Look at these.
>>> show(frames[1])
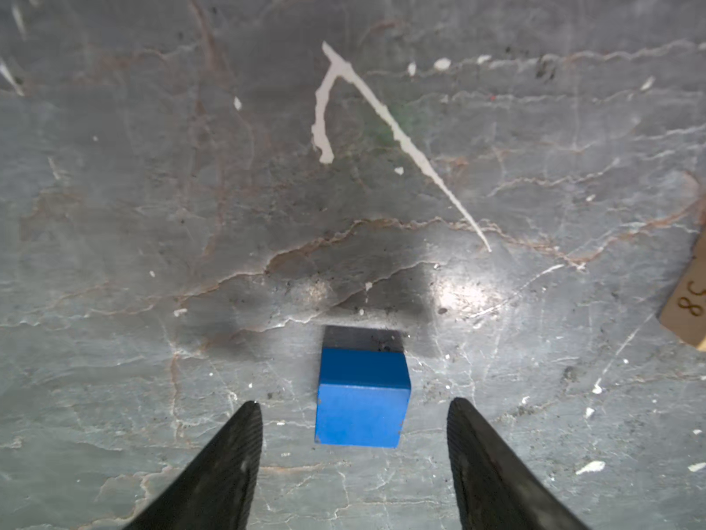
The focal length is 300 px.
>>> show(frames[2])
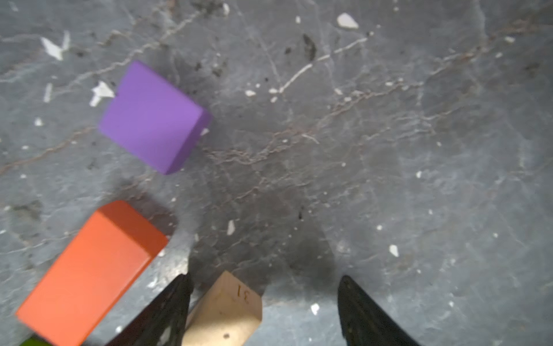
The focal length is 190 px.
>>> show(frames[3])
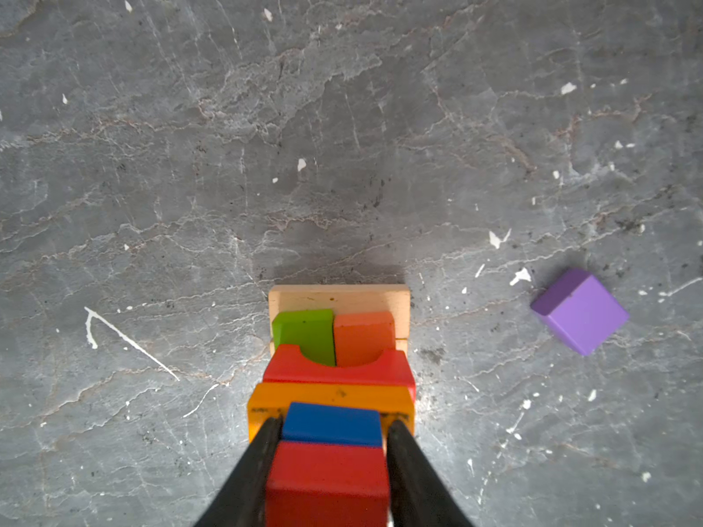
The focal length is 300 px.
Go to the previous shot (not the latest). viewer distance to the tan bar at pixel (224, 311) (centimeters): 8.6
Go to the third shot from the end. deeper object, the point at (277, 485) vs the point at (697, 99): point at (277, 485)
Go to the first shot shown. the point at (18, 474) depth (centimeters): 13.7
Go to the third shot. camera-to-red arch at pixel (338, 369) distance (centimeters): 12.1
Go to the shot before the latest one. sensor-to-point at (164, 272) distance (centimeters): 9.8
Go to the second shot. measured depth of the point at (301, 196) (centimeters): 9.5
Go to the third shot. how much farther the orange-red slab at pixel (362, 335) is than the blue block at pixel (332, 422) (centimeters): 5.2
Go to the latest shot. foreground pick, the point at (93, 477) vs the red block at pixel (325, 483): red block at pixel (325, 483)
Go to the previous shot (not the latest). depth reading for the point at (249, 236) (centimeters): 9.7
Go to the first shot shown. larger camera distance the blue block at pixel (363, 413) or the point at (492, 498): blue block at pixel (363, 413)
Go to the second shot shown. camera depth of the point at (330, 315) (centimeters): 10.5
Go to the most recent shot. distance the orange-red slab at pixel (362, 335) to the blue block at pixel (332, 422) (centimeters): 5.4
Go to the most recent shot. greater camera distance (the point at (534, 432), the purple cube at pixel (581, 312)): point at (534, 432)
